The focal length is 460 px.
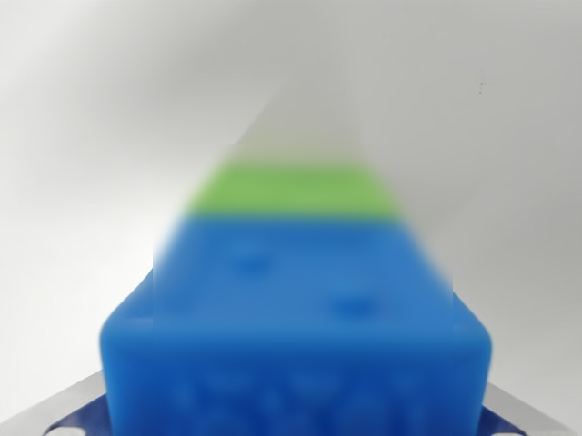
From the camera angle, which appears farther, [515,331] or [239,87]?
[515,331]

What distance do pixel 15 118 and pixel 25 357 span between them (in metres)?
0.094

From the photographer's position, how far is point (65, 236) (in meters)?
0.169

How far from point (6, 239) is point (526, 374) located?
206mm

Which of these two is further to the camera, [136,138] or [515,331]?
[515,331]

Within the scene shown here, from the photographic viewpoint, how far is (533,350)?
0.600ft

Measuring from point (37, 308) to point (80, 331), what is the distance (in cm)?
1.8

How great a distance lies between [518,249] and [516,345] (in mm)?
41

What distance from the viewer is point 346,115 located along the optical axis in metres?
0.156

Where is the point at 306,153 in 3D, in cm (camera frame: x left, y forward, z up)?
(-0.2, 15.9, 2.3)

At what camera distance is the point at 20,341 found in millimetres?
181

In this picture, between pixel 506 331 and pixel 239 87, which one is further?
pixel 506 331

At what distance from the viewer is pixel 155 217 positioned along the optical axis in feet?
0.546

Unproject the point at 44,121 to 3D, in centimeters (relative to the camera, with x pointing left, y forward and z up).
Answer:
(8.6, 15.6, 3.3)

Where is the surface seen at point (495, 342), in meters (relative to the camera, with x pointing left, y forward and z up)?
(-0.077, 0.182, -0.049)

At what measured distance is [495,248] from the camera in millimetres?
170

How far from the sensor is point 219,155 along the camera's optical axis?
16.0cm

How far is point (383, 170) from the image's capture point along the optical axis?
161 millimetres

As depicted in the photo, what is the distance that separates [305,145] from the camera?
0.520 ft

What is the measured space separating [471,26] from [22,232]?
0.557 feet

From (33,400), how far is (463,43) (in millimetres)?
212
